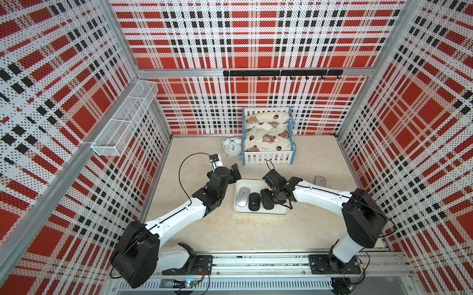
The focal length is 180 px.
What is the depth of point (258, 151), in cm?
106.1
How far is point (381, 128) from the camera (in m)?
0.896
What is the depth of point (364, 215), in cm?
48.8
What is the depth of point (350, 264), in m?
0.744
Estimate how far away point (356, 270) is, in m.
0.729
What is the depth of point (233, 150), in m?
1.084
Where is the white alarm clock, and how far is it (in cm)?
(232, 145), 106.3 cm
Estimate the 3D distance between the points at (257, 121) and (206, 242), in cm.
71.0
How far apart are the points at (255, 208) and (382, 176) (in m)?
0.647
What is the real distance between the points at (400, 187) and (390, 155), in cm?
14.7
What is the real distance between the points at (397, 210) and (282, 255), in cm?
55.2
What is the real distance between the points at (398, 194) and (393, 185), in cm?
4.4
